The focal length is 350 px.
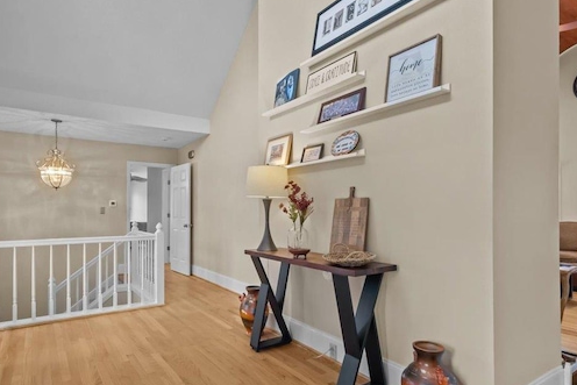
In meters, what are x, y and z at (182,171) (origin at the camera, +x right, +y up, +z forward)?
(-1.93, 0.37, 6.20)

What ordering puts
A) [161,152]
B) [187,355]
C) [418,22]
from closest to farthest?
[418,22] → [187,355] → [161,152]

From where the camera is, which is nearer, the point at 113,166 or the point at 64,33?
the point at 64,33

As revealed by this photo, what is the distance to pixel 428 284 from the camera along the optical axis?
2.09 m

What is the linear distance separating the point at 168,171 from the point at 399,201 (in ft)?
19.3

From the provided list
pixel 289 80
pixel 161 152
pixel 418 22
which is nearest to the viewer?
pixel 418 22

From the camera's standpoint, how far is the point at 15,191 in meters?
5.30

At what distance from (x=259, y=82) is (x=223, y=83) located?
1.89 metres

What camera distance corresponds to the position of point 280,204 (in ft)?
10.6

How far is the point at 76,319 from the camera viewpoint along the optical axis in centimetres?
343

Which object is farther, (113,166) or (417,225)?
(113,166)

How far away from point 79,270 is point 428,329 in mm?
5516

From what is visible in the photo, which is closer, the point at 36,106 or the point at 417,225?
the point at 417,225

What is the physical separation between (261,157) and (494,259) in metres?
2.22

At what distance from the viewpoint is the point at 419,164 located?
2.18 metres

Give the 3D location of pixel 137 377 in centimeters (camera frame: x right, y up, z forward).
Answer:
(-104, -128, 227)

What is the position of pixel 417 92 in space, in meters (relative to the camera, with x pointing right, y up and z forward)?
(0.74, 0.58, 2.17)

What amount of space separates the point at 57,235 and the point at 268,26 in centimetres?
485

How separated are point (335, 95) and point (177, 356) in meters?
2.39

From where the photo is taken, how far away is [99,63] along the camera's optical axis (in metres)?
4.40

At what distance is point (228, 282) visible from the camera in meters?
4.92

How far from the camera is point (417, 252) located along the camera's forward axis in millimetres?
2156

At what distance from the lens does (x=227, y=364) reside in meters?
2.52
